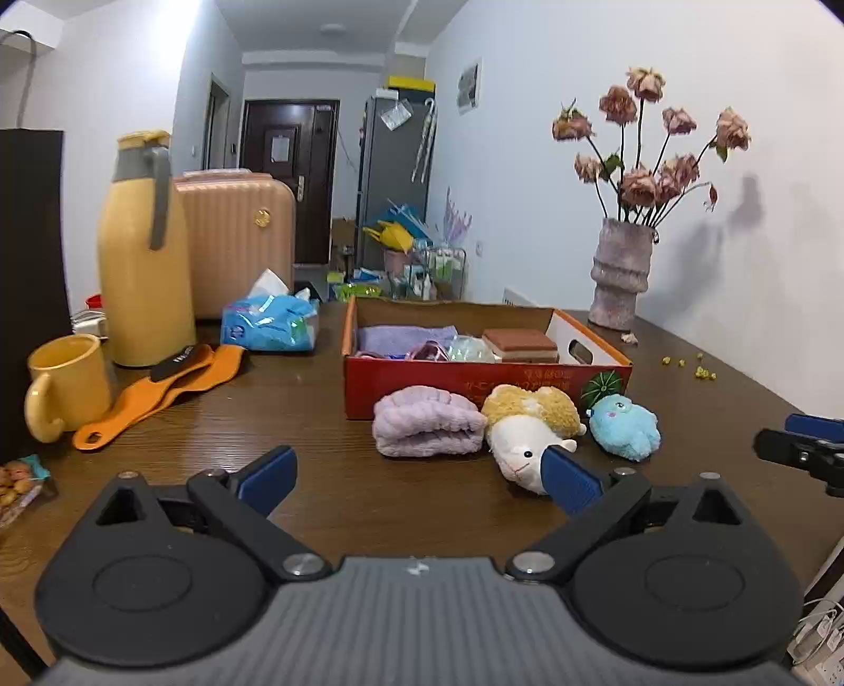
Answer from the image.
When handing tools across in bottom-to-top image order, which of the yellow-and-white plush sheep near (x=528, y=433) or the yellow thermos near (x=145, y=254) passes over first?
the yellow-and-white plush sheep
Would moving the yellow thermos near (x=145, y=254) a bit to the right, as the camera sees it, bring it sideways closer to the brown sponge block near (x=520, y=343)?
yes
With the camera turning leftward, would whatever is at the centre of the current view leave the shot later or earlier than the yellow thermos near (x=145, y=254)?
earlier
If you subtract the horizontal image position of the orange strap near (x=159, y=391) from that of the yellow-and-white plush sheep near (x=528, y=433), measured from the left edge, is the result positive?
yes
